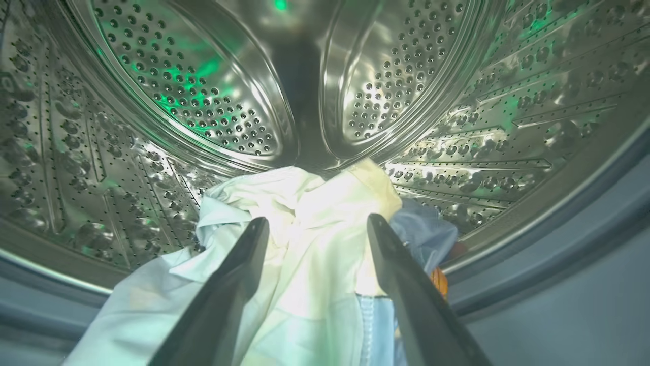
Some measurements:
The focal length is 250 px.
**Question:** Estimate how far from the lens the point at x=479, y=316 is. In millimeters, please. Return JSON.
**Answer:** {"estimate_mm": 123}

